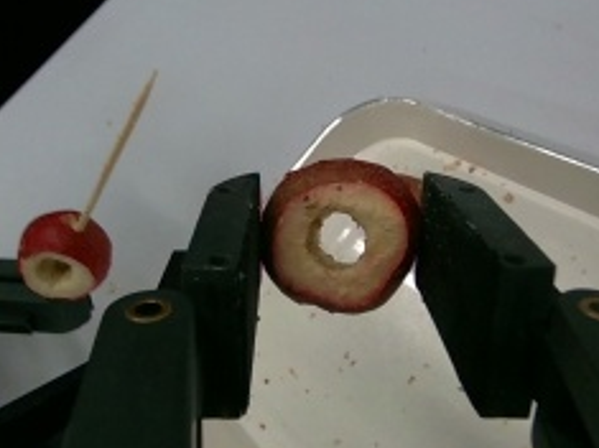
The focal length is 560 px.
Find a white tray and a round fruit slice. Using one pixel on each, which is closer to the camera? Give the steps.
White tray: at (363, 418), depth: about 18.0 cm
Round fruit slice: at (342, 189), depth: about 8.8 cm
Depths: 8.8 < 18.0
Closer to the camera: round fruit slice
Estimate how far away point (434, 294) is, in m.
0.09
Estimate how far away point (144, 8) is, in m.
0.44
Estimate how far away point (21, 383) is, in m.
0.27
